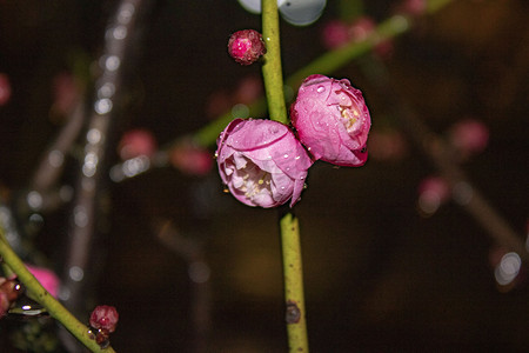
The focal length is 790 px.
<question>How far does the camera sit from the small red bud at [246, 46]?</question>
<answer>14.1 cm</answer>
<question>Estimate how far from the lens the pair of pink flowers is.</question>
<answer>14.6 cm</answer>
<question>Kindly provide the distance between the pair of pink flowers at [283, 151] and the small red bud at [246, 46].</question>
<answer>2.0 cm</answer>
<question>What distance separates the plum blossom bud at [262, 162] from the camera?</question>
<answer>14.9 cm</answer>
<question>Estimate the distance from the camera to the surface at [265, 160].</question>
<answer>14.8 cm</answer>
